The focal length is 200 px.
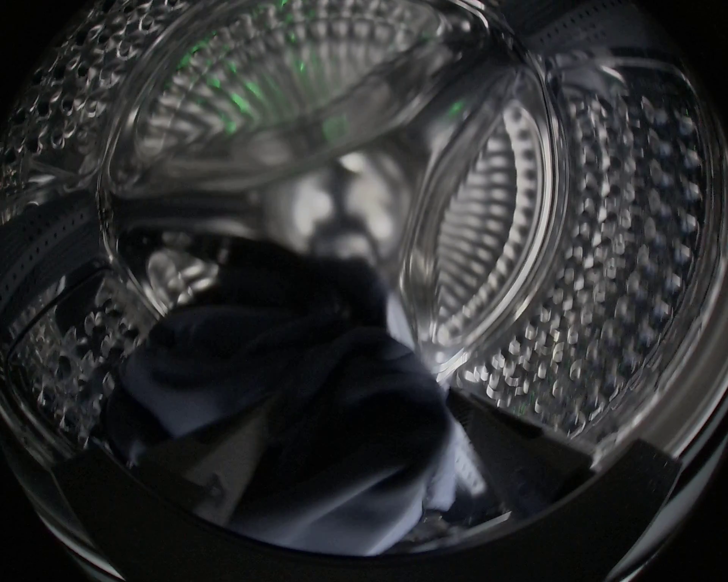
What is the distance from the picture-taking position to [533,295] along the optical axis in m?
0.194

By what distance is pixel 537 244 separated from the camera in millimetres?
184
